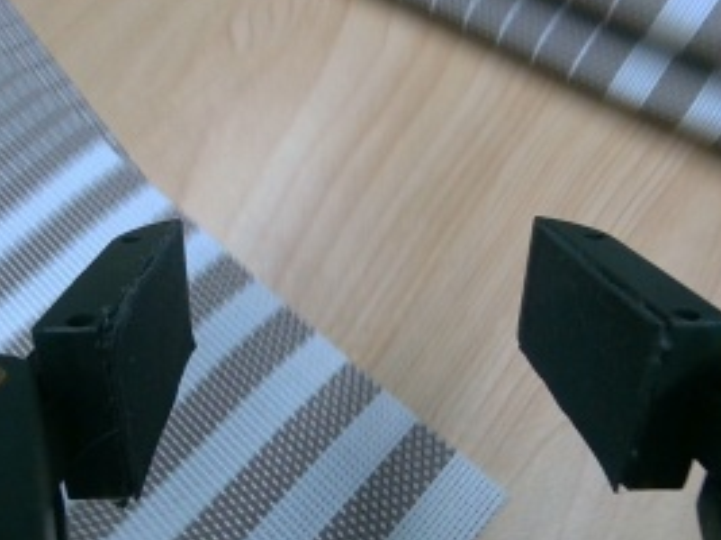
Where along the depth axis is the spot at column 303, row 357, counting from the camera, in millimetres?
152 millimetres
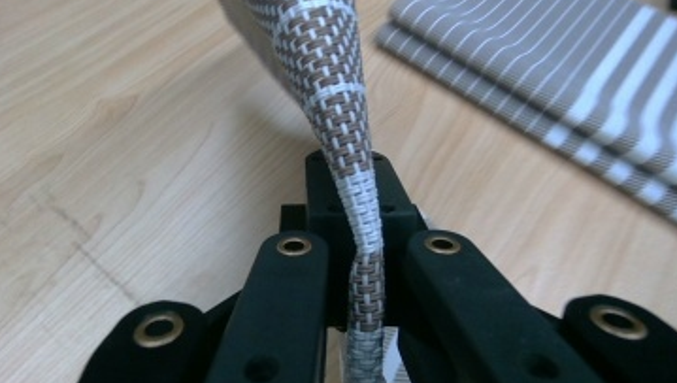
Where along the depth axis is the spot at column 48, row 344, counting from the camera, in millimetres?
212 millimetres
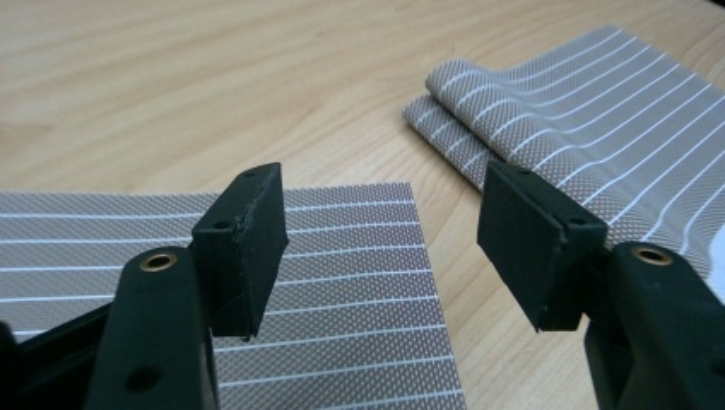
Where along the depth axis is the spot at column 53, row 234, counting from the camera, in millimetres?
165 millimetres
